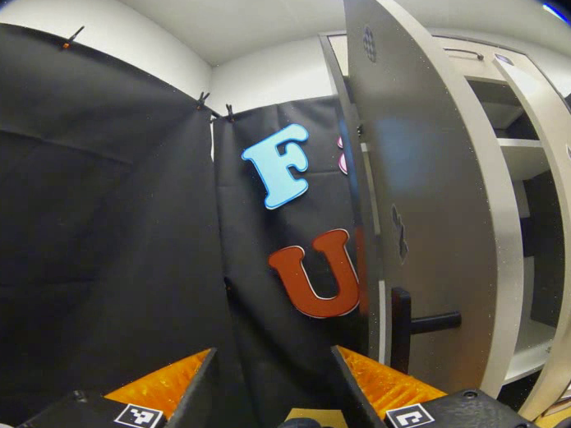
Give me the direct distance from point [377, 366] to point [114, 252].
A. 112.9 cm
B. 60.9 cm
B
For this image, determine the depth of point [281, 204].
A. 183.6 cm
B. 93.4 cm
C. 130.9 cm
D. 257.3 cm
B
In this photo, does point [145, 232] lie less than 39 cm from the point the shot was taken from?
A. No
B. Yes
A
